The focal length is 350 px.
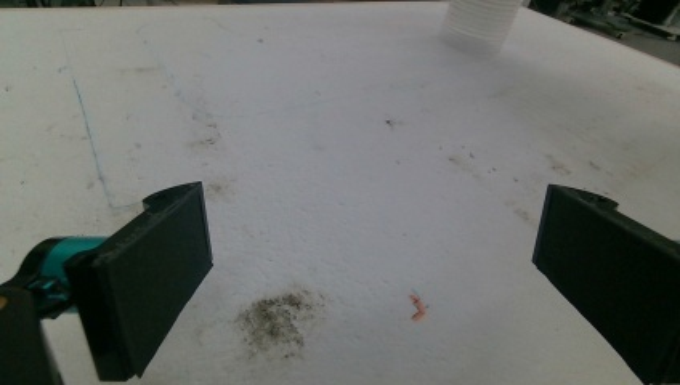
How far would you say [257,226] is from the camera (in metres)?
0.152

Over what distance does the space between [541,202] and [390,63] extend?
192mm

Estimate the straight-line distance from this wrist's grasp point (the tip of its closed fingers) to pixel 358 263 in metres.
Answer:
0.041

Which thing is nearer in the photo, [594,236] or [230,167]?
[594,236]

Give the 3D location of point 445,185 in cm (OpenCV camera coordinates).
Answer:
(6.0, -0.4, 19.6)

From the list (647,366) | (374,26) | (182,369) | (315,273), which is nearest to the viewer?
(647,366)

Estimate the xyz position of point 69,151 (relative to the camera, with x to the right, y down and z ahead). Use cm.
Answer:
(-13.2, -2.0, 17.0)

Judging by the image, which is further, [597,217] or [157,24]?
[157,24]

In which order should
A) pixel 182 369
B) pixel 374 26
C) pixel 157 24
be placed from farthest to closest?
pixel 374 26
pixel 157 24
pixel 182 369

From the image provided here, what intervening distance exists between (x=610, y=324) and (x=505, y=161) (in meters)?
0.168

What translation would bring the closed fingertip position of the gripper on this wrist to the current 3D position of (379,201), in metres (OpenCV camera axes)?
(0.010, -0.002, 0.065)

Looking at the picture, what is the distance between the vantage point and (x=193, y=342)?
111 millimetres

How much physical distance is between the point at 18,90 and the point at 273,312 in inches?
8.21

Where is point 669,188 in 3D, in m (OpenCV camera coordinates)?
(0.224, -0.002, 0.234)

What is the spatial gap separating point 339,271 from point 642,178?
0.770 feet

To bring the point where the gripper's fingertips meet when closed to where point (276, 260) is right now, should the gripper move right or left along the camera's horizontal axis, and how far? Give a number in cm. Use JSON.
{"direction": "left", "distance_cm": 3.6}

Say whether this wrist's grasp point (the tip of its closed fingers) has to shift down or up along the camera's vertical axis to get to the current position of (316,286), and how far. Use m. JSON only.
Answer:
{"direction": "down", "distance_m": 0.030}

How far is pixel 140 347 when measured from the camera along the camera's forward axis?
63 mm

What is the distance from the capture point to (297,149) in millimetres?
199

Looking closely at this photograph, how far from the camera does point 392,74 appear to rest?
30.6 centimetres

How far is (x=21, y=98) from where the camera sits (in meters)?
0.196

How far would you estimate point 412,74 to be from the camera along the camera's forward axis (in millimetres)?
313

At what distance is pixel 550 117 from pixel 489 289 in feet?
0.699

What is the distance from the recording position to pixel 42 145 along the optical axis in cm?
17.0

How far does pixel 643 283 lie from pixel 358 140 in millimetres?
166

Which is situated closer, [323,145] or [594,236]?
[594,236]

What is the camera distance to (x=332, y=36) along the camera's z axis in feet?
1.181
